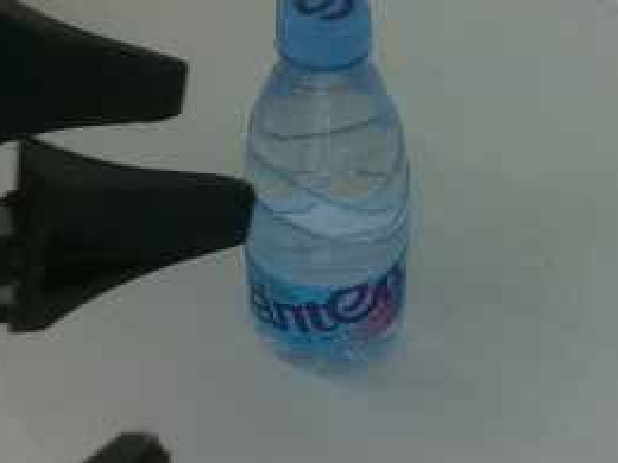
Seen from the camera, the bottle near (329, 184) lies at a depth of 38.6 cm.
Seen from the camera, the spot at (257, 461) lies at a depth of 43.3 cm.
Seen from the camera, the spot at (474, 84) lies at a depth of 59.8 cm.
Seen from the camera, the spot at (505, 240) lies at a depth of 51.1 cm.
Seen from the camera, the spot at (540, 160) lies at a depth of 55.1 cm.
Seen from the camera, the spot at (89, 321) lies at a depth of 48.8 cm.
